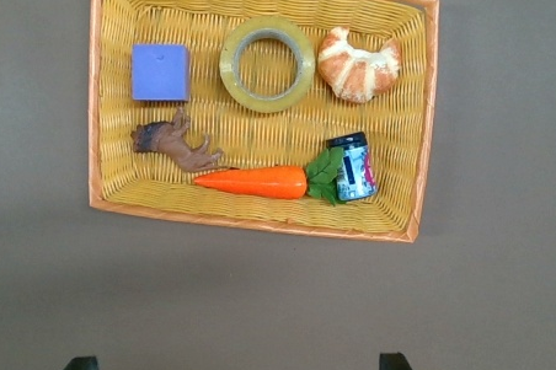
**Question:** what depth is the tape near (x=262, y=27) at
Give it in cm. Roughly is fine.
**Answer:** It's about 55 cm away.

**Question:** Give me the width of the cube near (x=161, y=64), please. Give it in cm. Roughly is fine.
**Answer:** Just about 6 cm.

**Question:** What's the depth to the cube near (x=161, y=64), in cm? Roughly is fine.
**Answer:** Roughly 54 cm.

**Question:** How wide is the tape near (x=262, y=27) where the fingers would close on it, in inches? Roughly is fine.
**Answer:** Close to 4 in.

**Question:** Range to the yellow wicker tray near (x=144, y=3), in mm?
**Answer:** Around 575 mm.

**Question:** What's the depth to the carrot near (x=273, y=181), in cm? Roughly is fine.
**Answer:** Roughly 59 cm.

